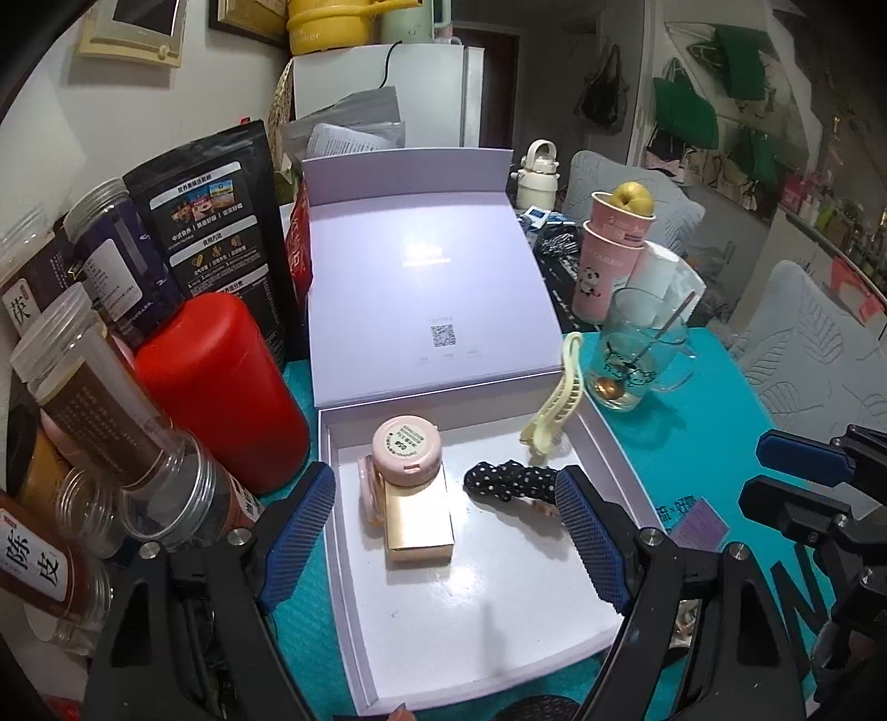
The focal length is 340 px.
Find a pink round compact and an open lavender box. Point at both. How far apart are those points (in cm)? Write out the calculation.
Pink round compact: at (406, 448), depth ~ 22.5 cm
Open lavender box: at (355, 559), depth ~ 22.1 cm
Difference across the image ~ 9.7 cm
Depth difference = 22.5 - 22.1 = 0.4 cm
Distance = sqrt(difference across the image**2 + depth difference**2) = sqrt(9.7**2 + 0.4**2) = 9.7 cm
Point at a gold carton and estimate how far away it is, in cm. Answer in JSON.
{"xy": [418, 518], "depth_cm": 21.2}
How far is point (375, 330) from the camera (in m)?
0.28
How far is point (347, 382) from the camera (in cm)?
26.1
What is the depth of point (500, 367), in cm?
28.1
